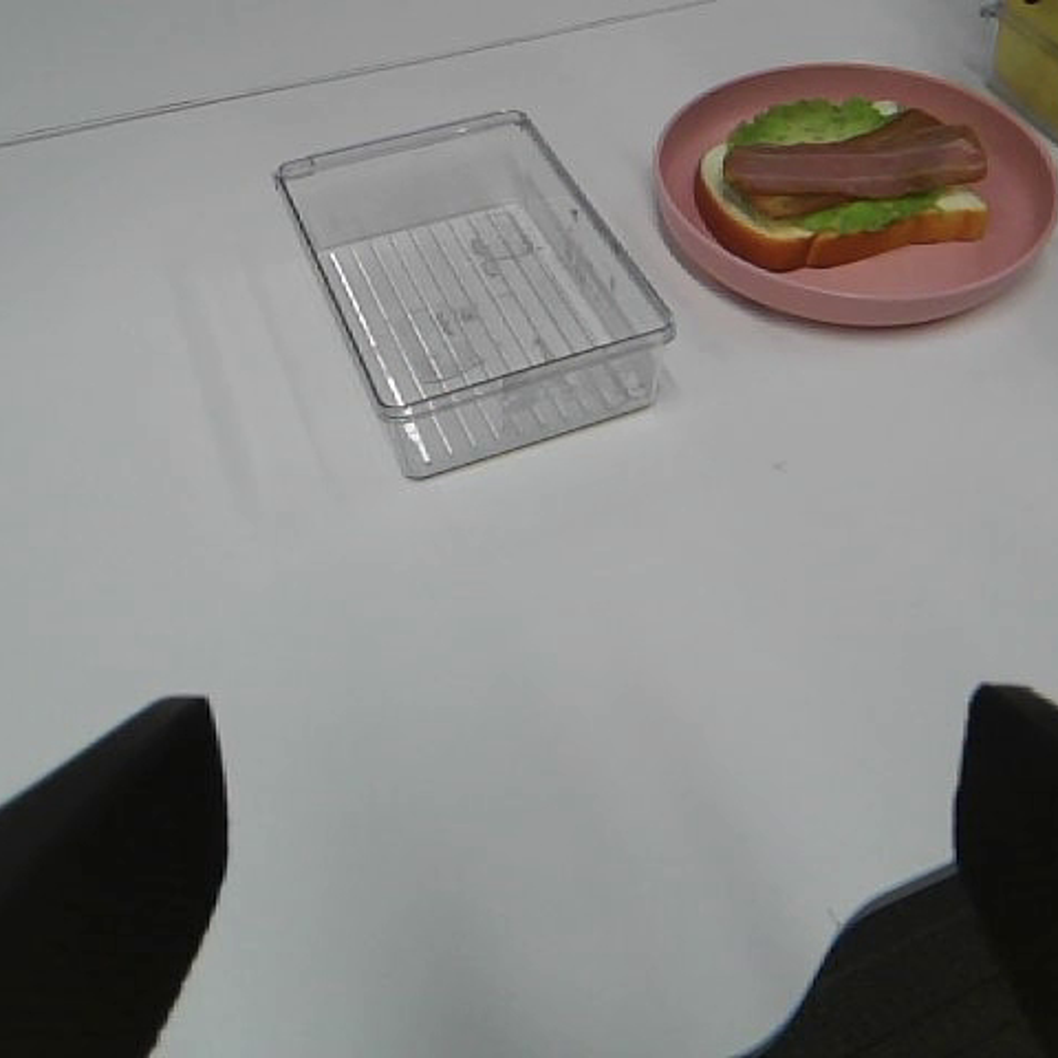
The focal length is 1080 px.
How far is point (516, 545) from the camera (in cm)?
44.8
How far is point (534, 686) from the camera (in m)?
0.404
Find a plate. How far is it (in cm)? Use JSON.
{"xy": [913, 285], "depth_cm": 55.0}
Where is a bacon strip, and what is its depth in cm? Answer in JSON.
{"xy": [909, 155], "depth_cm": 56.7}
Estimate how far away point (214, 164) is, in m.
0.625
